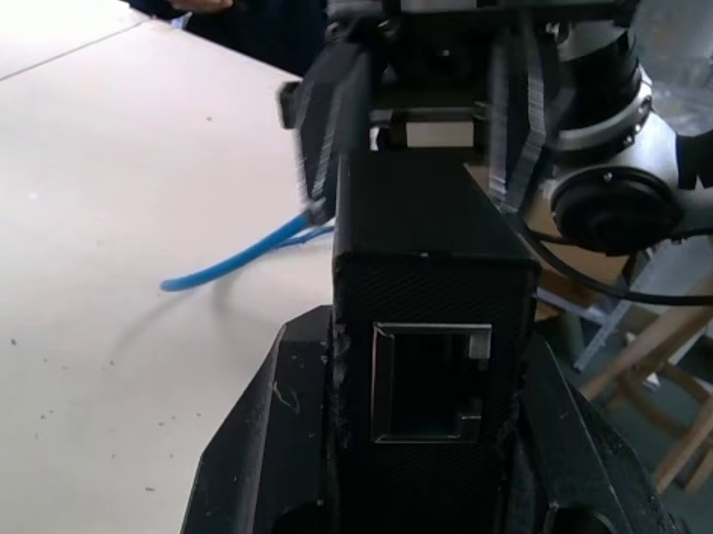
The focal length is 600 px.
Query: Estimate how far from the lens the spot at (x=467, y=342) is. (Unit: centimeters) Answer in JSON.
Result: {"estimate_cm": 7}
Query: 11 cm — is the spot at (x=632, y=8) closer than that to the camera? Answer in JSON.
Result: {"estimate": false}
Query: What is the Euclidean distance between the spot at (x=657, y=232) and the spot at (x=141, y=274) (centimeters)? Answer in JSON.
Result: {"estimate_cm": 29}
